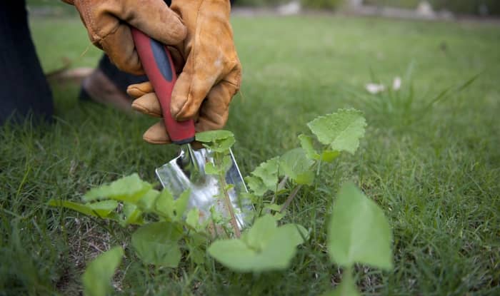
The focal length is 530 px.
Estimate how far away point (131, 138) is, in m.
0.66
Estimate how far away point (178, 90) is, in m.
0.51
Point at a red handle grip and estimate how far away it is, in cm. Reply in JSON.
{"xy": [162, 83], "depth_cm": 51.6}
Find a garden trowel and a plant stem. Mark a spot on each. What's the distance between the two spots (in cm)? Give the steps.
Garden trowel: pixel (183, 136), depth ≈ 53.0 cm
Plant stem: pixel (227, 198), depth ≈ 49.1 cm
Offset across the image ≈ 7.4 cm
Depth offset = 53.0 - 49.1 = 3.9 cm
Straight-line distance = sqrt(offset across the image^2 + depth offset^2) = sqrt(7.4^2 + 3.9^2) = 8.4 cm
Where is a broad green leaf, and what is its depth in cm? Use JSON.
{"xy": [258, 247], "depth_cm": 40.0}
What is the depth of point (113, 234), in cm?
48.1
